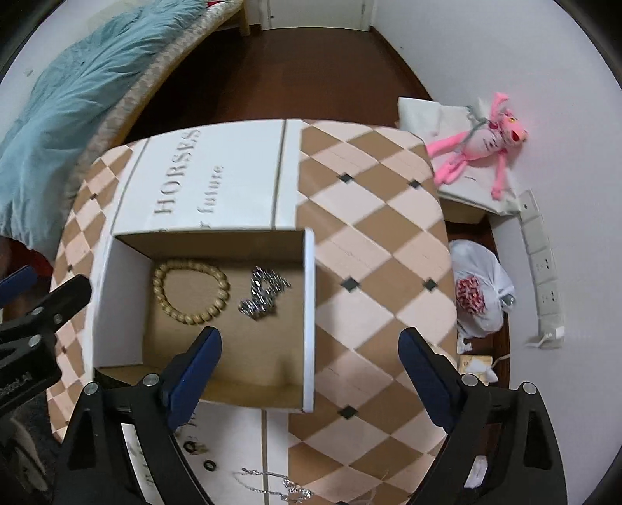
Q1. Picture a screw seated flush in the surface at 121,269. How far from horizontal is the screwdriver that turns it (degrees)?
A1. ~1°

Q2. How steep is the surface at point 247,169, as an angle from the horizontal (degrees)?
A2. ~0°

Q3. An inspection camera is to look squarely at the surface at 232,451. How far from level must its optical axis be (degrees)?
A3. ~90°

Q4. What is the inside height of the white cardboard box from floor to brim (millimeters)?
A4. ~69 millimeters

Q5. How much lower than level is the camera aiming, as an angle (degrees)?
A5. ~70°

